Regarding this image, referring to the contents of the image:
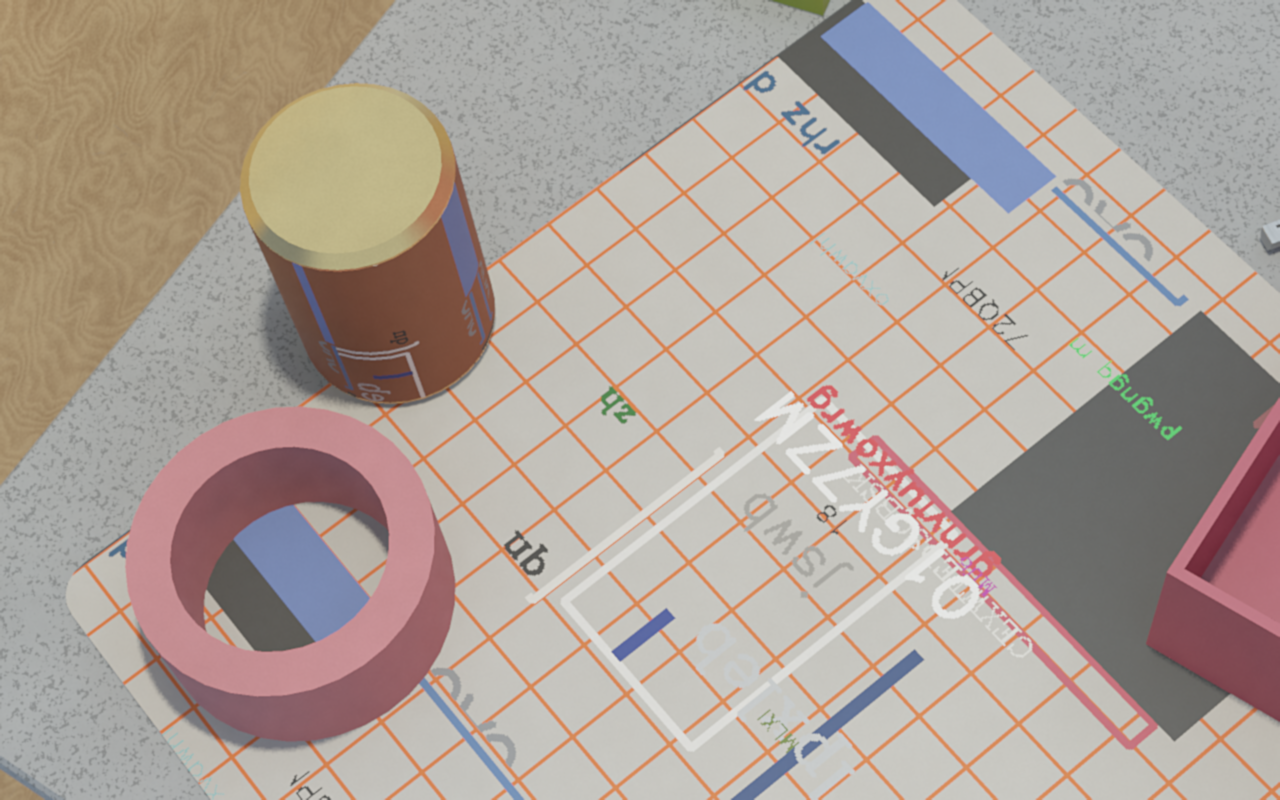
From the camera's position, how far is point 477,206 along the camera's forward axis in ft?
3.103

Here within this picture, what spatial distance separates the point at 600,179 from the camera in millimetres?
947

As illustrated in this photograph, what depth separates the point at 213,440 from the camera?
33.65 inches

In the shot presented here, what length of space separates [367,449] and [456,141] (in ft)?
0.540

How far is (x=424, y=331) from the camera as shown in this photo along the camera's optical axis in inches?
34.02

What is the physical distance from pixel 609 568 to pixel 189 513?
14.9 centimetres

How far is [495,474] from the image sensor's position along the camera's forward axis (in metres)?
0.893

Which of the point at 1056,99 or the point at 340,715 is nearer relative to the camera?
the point at 340,715

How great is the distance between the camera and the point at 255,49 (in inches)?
50.46

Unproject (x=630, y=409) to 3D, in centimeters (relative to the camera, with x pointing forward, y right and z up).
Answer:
(90.0, -0.4, -0.4)

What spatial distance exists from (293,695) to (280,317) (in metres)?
0.178

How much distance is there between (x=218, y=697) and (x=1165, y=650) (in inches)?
12.74

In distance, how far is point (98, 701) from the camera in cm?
86.8

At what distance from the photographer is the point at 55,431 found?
36.13 inches

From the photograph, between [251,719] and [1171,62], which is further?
[1171,62]

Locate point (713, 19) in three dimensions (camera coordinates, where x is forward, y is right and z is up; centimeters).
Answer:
(97.5, 2.9, 15.2)

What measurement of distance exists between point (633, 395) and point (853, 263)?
98mm

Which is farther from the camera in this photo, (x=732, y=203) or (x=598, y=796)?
(x=732, y=203)

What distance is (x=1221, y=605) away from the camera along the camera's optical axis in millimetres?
780

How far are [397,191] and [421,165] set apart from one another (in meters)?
0.013

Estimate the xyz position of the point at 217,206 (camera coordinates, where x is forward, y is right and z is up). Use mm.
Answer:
(1326, -230, 105)
